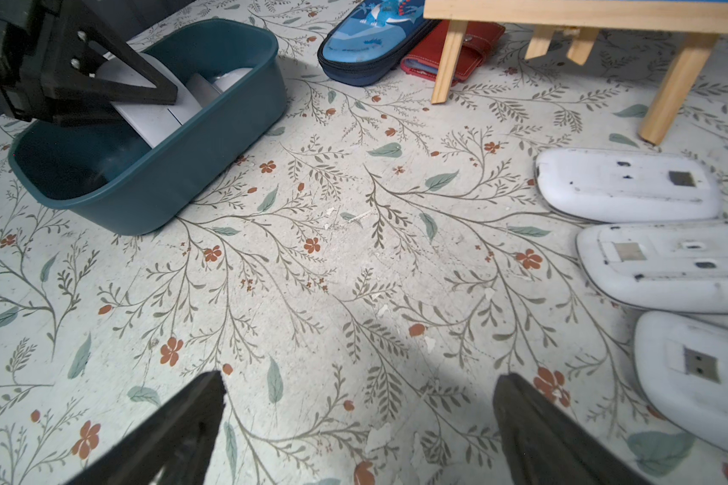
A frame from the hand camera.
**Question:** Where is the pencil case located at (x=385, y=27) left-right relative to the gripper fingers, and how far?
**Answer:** That's 2.4 centimetres to the right.

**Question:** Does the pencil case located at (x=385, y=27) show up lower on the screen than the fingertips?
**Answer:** No.

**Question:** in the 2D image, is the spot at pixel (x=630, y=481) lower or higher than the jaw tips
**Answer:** The spot at pixel (x=630, y=481) is lower in the 2D image.

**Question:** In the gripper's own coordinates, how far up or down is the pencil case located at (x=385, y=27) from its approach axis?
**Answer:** 13.1 centimetres up relative to the gripper axis.

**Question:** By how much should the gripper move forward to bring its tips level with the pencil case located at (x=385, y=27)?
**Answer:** The pencil case located at (x=385, y=27): 33.5 centimetres.

